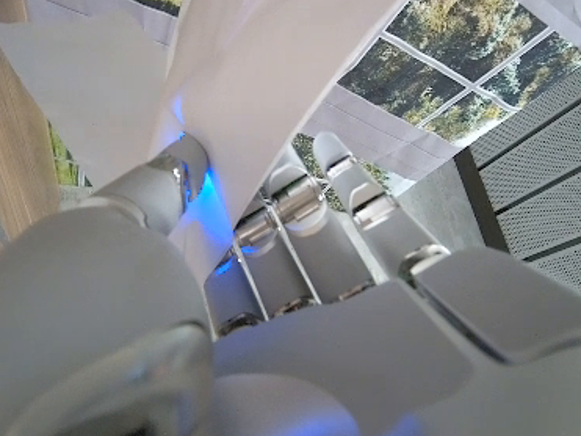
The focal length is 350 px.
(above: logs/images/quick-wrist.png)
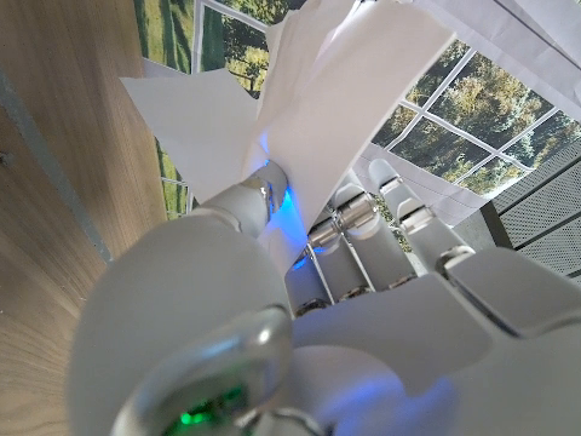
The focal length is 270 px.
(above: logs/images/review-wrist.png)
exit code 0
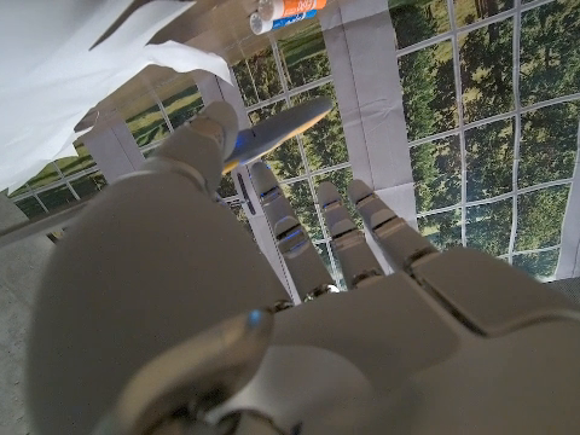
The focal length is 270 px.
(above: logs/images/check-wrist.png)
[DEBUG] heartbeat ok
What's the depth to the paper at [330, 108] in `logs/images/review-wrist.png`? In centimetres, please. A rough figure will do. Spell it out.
twelve centimetres

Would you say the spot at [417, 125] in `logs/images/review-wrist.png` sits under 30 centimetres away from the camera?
nope

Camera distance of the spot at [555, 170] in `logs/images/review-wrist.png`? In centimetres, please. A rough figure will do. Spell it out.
one hundred eleven centimetres

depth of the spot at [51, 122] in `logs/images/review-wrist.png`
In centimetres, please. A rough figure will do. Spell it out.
twenty-eight centimetres

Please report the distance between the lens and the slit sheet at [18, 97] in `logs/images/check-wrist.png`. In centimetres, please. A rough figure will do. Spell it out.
eighteen centimetres

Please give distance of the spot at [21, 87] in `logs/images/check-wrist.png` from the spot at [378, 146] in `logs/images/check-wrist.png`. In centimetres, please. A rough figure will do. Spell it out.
sixty-eight centimetres

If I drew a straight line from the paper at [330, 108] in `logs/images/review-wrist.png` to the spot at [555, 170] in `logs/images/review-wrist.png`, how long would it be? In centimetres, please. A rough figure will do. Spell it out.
one hundred fifty-six centimetres

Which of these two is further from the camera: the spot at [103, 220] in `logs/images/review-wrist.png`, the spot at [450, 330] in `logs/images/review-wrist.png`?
the spot at [103, 220] in `logs/images/review-wrist.png`

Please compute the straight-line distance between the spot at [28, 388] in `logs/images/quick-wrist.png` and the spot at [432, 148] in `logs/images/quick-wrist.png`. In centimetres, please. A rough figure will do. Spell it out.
eighty-one centimetres

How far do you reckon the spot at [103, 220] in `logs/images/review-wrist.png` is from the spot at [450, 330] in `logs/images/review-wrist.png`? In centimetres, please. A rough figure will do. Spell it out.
forty-seven centimetres

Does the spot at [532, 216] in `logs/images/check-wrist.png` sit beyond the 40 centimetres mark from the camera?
yep

